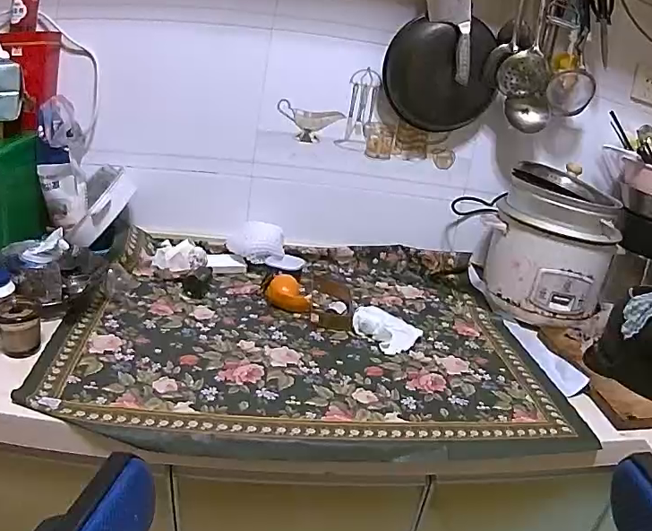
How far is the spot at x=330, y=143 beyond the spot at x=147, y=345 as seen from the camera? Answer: 31.0 cm.
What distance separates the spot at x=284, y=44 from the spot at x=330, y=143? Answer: 21.7 cm.
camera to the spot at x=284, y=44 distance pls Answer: 98.9 cm.
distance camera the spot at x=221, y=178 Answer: 107.5 cm.
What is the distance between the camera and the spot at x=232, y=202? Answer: 109.6 cm.
